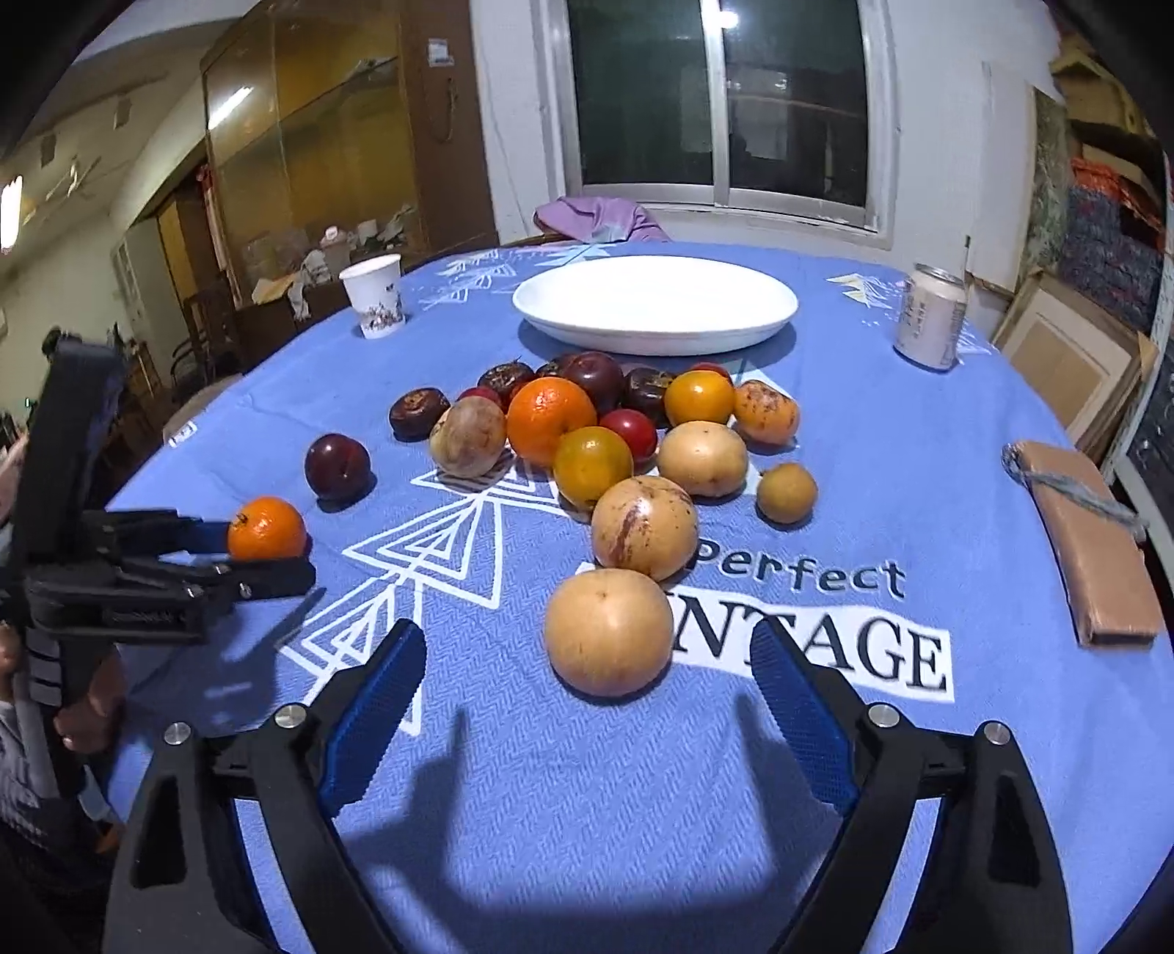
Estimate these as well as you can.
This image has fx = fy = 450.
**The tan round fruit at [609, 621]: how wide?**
4.3 centimeters.

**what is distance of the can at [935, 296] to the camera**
27.2 centimeters.

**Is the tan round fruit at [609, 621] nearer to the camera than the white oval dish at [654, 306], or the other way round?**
The tan round fruit.

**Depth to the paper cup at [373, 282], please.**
40.5 centimeters.

